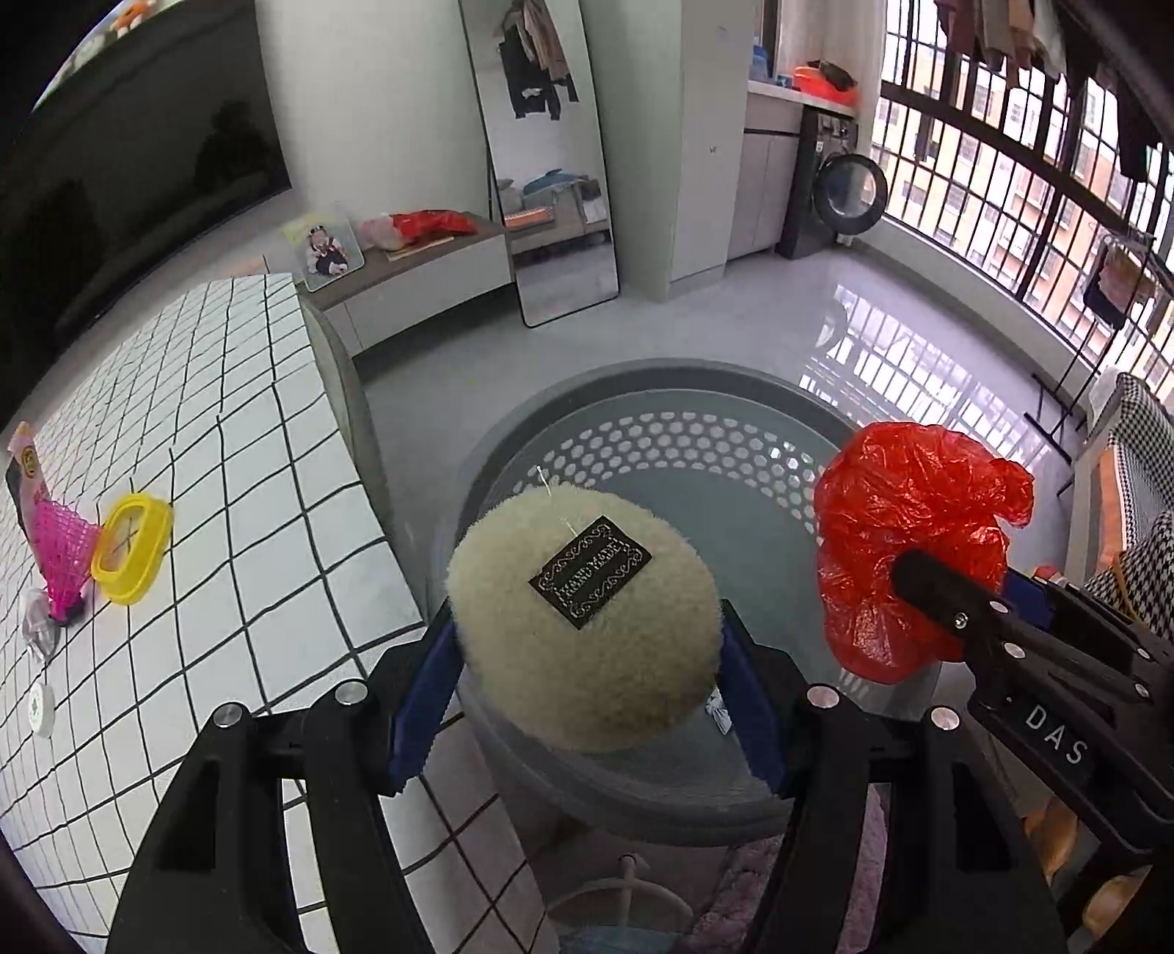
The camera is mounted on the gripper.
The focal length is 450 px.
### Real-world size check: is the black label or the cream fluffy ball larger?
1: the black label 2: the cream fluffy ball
2

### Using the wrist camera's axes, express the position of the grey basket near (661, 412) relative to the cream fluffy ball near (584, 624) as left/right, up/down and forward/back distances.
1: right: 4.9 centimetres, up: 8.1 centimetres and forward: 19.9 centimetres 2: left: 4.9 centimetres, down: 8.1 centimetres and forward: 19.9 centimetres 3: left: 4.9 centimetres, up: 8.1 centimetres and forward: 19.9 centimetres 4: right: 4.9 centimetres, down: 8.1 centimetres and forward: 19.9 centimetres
1

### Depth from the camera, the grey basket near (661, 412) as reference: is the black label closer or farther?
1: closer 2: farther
1

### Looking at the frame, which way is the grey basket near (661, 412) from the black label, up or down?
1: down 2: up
2

